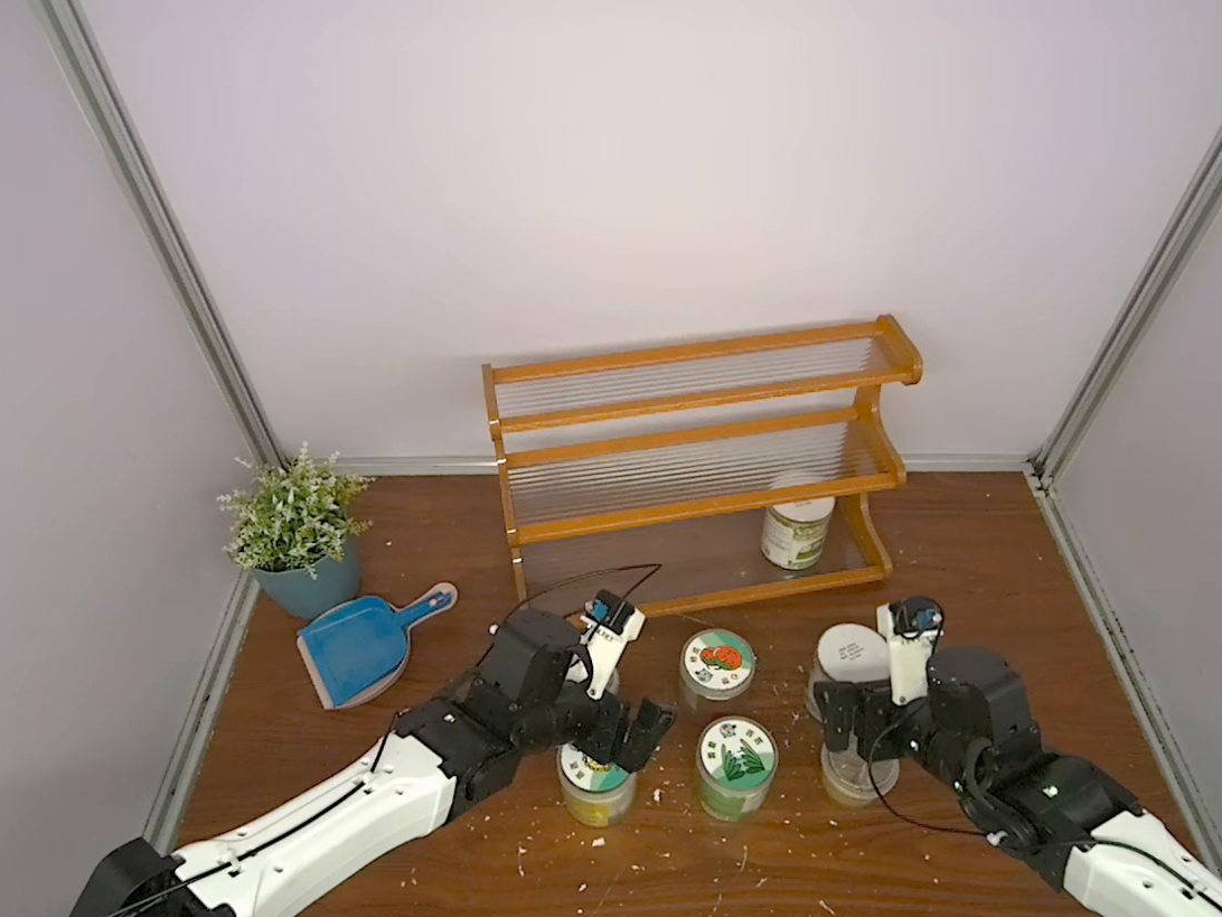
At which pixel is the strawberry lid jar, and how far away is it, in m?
(715, 664), 0.916 m
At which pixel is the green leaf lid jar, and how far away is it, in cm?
(736, 757), 84.5 cm
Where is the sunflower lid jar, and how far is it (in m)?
(594, 794), 0.827 m
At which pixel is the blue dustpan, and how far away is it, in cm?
(353, 648), 102.8 cm
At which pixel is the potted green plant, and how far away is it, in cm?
(295, 524), 97.2 cm
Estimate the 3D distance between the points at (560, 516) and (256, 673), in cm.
43.2
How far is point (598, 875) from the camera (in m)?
0.853
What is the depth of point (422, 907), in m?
0.838
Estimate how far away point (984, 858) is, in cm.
86.4
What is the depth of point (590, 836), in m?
0.879
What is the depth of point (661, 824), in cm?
88.9
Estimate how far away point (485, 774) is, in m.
0.598
